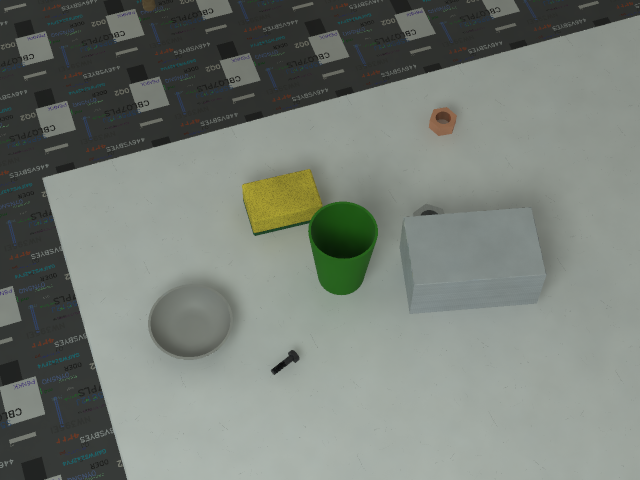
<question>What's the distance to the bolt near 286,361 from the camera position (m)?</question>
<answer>1.47 m</answer>
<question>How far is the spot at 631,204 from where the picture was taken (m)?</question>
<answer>1.60 m</answer>
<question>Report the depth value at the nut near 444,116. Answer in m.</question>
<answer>1.66 m</answer>
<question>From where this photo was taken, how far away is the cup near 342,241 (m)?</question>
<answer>1.53 m</answer>
